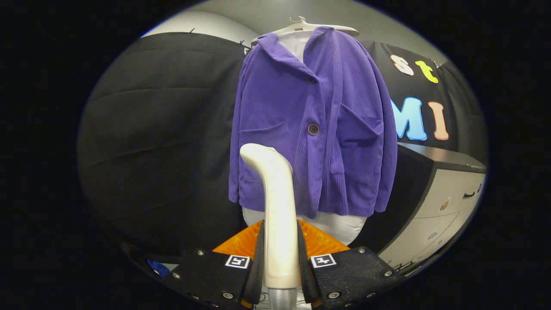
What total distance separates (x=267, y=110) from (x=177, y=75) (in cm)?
72.6

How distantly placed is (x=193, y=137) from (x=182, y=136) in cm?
7.2

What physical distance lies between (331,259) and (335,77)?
31.0 cm

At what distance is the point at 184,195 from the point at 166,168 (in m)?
0.216

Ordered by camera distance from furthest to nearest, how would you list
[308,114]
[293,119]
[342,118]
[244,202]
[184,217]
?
[184,217] → [244,202] → [293,119] → [308,114] → [342,118]

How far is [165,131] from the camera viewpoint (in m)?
0.539

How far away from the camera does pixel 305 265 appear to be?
2.24 inches

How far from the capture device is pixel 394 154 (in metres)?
0.220

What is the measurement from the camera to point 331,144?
22.9 cm

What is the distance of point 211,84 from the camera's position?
70.6 centimetres

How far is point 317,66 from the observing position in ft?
0.767

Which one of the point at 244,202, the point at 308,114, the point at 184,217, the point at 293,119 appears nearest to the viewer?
the point at 308,114

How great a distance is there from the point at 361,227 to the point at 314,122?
28.6 cm

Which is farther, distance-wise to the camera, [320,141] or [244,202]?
[244,202]

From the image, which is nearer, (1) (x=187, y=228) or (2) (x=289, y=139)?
(2) (x=289, y=139)

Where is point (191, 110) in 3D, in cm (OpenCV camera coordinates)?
(-49.6, -32.9, 64.2)

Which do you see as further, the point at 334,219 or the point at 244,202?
the point at 244,202

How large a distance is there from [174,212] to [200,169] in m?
0.357

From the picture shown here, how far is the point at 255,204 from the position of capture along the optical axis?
0.340m

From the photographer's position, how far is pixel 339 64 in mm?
208

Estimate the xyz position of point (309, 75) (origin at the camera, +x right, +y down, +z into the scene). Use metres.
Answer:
(0.059, -0.190, 0.224)

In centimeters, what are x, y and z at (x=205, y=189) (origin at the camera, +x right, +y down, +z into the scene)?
(-46.6, 20.8, 79.3)

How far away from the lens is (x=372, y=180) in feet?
0.735
